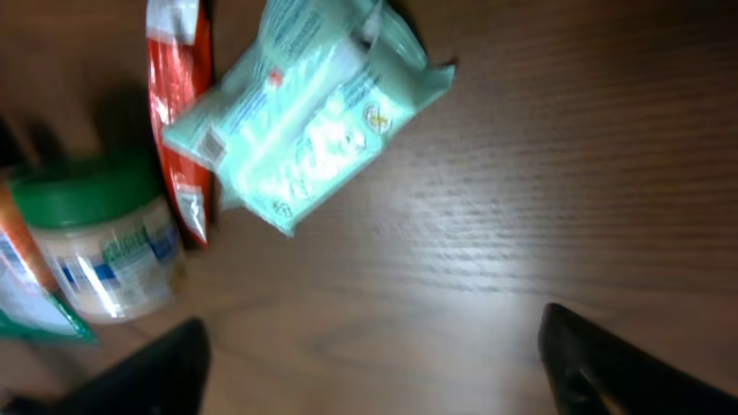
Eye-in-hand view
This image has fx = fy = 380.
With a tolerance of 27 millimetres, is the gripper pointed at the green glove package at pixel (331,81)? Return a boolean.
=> false
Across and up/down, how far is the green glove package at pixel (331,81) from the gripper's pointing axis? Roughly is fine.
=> left: 1 centimetre and up: 6 centimetres
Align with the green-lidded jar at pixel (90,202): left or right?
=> left
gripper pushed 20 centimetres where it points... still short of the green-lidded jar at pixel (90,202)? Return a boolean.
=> false
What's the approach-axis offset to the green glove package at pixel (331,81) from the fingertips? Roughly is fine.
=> around 7 centimetres
